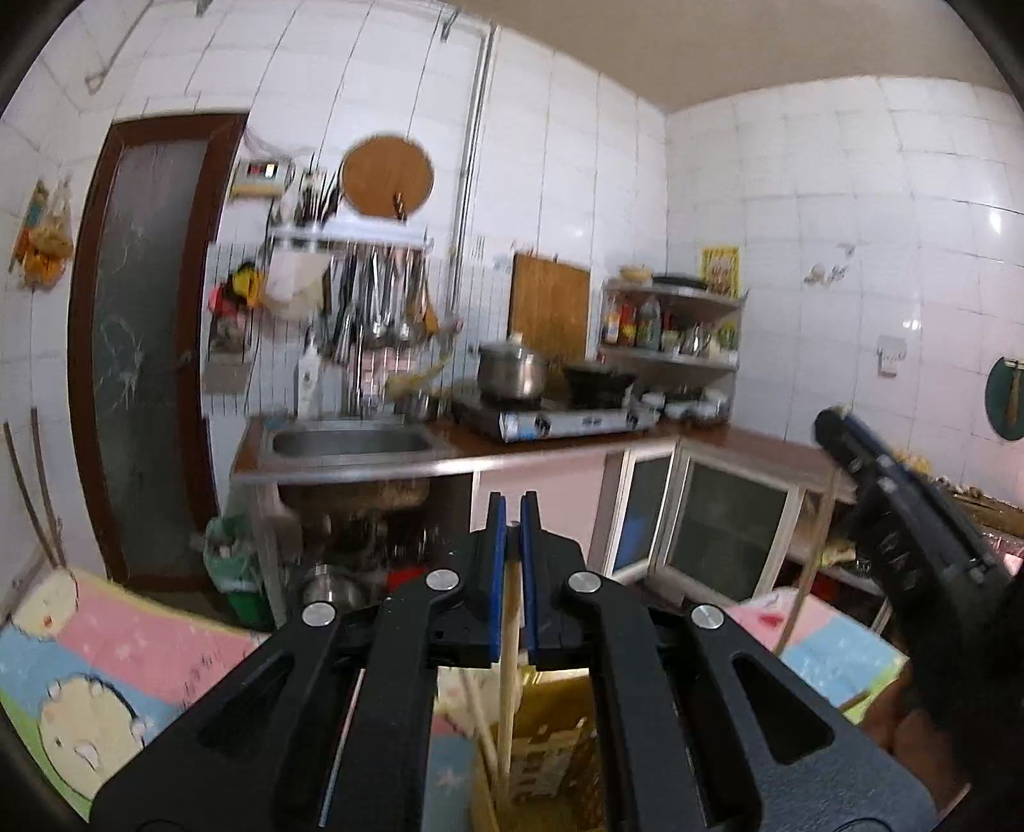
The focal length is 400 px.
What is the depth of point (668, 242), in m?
2.133
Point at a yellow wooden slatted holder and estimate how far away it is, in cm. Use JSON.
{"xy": [544, 743], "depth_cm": 16.2}
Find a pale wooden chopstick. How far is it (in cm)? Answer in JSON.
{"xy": [511, 634], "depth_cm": 10.3}
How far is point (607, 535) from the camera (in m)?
1.410
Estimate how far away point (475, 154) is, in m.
1.397
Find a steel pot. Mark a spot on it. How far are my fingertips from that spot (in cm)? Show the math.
Where the fingertips would meet: pixel (511, 510), depth ~ 13.1 cm
Steel pot: pixel (512, 372), depth ~ 126.2 cm
Ahead = object depth - fingertip depth = 126.2 - 13.1 = 113.1 cm
Right of the fingertips ~ 0.3 cm
Down from the fingertips ~ -14.8 cm
Distance = sqrt(ahead**2 + right**2 + down**2) = sqrt(113.1**2 + 0.3**2 + (-14.8)**2) = 114.1 cm
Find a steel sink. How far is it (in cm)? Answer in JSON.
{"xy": [349, 442], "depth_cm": 104.3}
